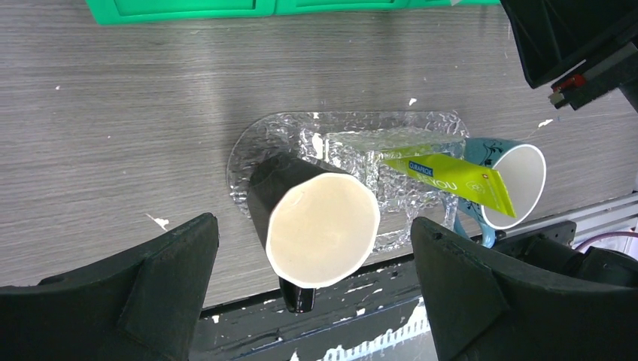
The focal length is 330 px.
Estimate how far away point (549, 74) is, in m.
0.195
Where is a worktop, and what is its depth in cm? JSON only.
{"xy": [113, 113], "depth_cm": 25.1}
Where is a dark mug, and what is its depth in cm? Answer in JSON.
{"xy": [290, 181], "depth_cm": 20.8}
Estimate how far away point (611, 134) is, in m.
0.521
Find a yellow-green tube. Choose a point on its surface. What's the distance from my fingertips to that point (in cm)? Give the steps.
Where the fingertips would meet: at (313, 221), depth ~ 14.9 cm
Yellow-green tube: at (451, 178), depth ~ 24.9 cm
Ahead = object depth - fingertip depth = 24.9 - 14.9 = 10.0 cm
Right of the fingertips ~ 10.4 cm
Down from the fingertips ~ -2.1 cm
Total distance = sqrt(ahead**2 + right**2 + down**2) = sqrt(10.0**2 + 10.4**2 + (-2.1)**2) = 14.6 cm
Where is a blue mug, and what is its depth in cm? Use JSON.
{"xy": [520, 177], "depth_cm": 32.1}
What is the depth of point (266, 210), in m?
0.209
